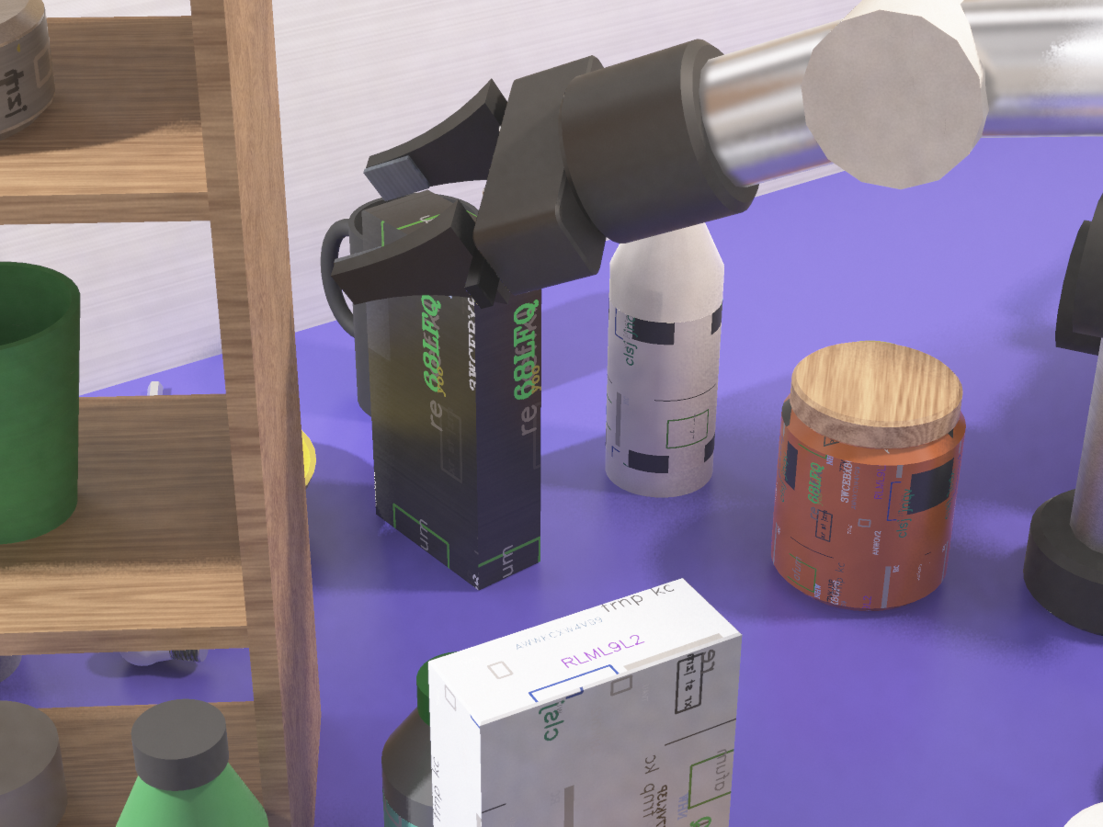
[INFO] estimated depth of the bottle at pixel (x=664, y=362): 96.6 cm
[INFO] distance from camera to the box at pixel (x=455, y=414): 89.8 cm
[INFO] distance between the jar at pixel (x=868, y=475) and the bottle at pixel (x=664, y=362): 13.5 cm
[INFO] depth of the jar at pixel (x=868, y=475): 87.7 cm
